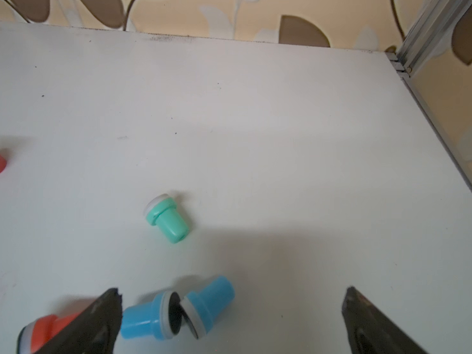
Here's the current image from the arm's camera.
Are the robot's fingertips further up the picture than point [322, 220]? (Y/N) N.
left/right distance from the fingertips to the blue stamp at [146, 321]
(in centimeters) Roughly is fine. About 5 centimeters to the left.
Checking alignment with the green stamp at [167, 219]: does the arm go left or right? I'm going with left.
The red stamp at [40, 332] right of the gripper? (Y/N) N
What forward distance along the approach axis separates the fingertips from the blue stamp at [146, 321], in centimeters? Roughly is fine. 2 centimeters along the approach axis.
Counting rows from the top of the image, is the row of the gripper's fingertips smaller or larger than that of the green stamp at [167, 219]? The row number is larger for the gripper's fingertips.
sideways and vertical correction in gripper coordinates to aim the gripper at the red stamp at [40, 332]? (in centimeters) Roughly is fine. Move 11 centimeters to the left and 4 centimeters down.
